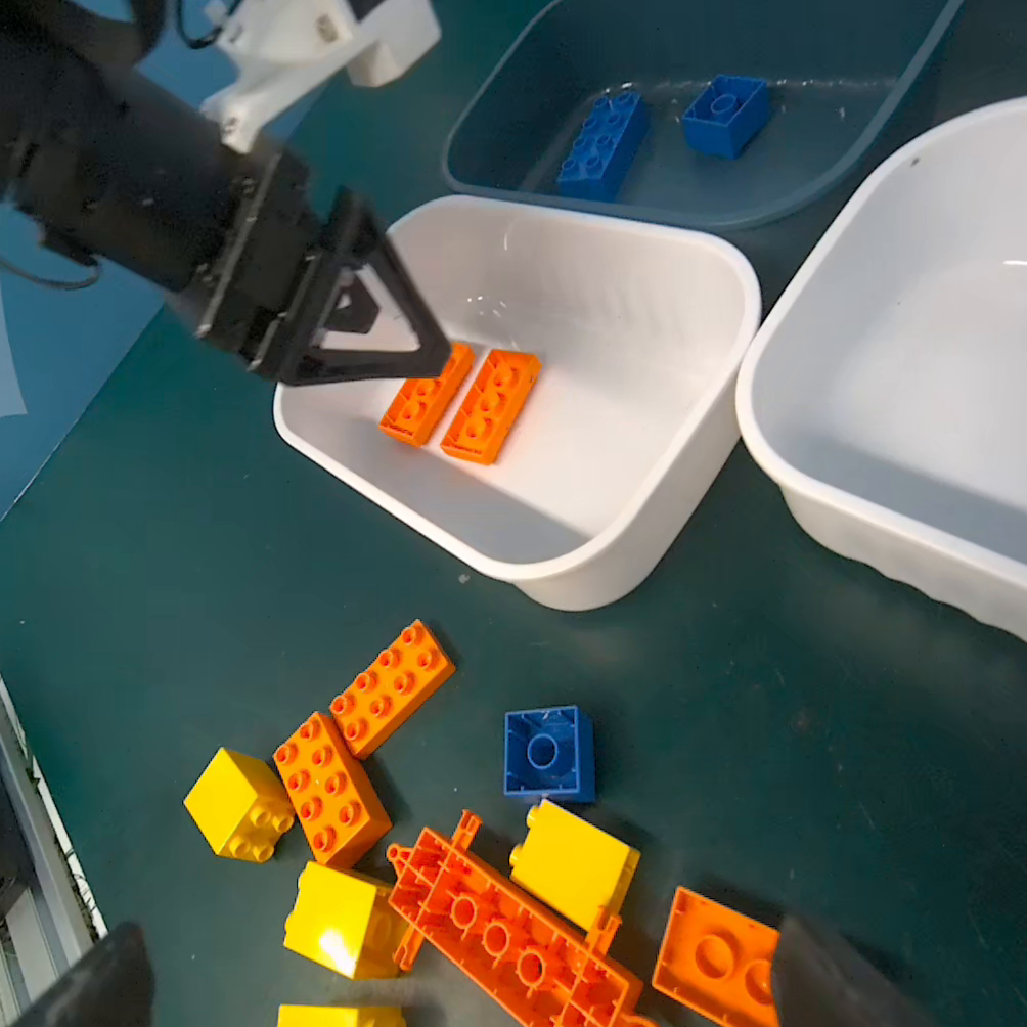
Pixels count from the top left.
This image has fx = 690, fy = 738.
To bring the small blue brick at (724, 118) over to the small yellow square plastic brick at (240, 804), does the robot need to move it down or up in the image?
Down
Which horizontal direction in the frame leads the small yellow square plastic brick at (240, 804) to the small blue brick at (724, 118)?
Right
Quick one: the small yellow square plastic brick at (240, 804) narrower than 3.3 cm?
No
